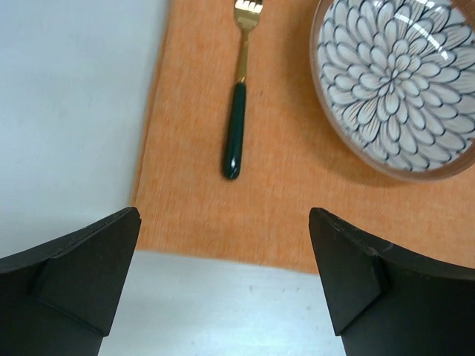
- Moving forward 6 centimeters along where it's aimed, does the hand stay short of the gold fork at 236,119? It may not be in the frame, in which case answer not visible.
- yep
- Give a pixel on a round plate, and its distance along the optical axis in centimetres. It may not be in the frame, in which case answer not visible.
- 400,81, 28 centimeters
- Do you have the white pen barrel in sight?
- nope
